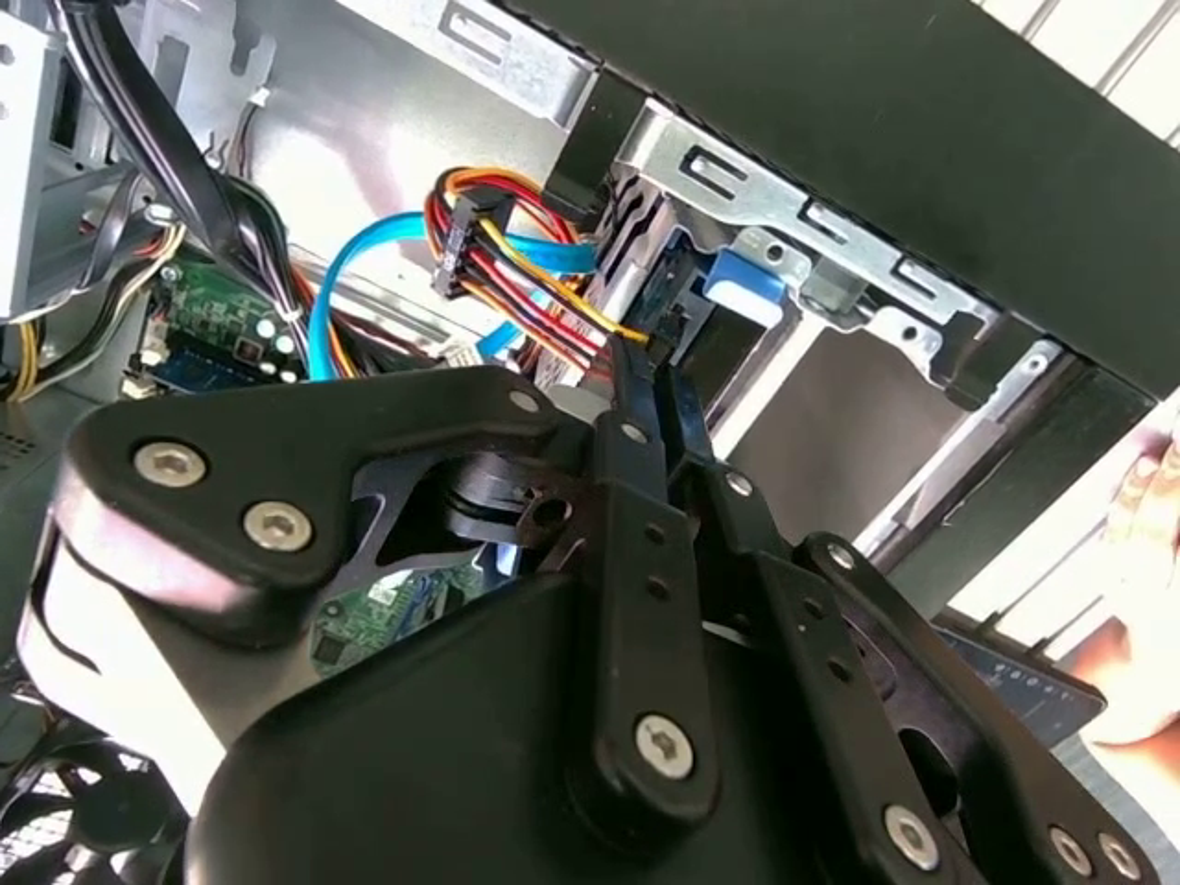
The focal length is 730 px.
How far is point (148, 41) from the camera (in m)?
0.216
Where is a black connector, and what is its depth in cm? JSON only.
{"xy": [476, 203], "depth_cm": 15.3}
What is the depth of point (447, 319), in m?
0.324
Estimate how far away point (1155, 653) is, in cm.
39.4
